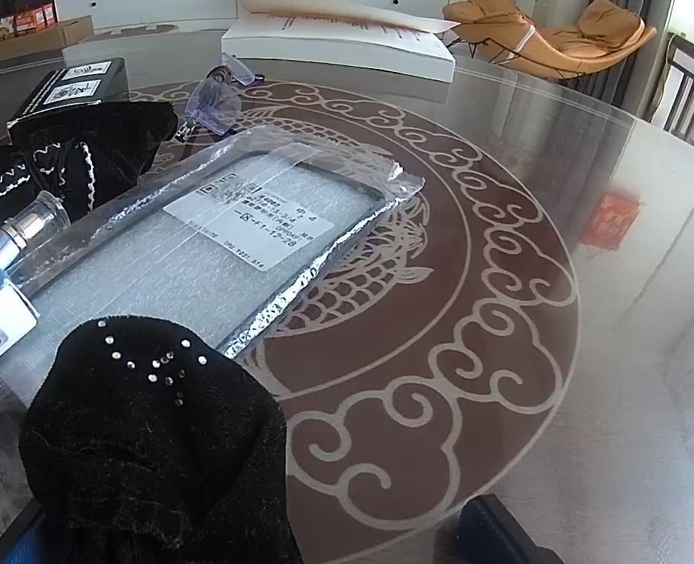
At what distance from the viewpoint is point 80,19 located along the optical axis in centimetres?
218.8

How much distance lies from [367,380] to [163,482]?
7.9 centimetres

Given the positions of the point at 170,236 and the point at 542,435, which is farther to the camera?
the point at 170,236

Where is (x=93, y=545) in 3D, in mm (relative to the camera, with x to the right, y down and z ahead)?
(-48, 50, 68)

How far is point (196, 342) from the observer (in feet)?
0.306

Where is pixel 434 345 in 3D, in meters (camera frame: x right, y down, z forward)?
(0.030, 0.021, 0.155)

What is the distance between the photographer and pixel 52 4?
2133mm

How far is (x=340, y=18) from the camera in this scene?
1.383 ft

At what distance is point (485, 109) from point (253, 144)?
216 millimetres

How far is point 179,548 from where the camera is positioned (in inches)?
2.67

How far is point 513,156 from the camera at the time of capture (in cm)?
28.6

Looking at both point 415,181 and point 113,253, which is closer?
point 113,253

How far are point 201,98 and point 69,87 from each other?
8.6 centimetres

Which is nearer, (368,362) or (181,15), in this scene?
(368,362)

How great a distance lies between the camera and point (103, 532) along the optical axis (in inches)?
2.65

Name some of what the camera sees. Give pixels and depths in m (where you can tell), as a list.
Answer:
- glass table (590, 376)
- bubble-wrap packet (211, 248): 0.158 m
- black velvet pouch (168, 442): 0.079 m

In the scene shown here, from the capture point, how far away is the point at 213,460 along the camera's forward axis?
8.0 cm

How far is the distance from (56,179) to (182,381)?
130 mm
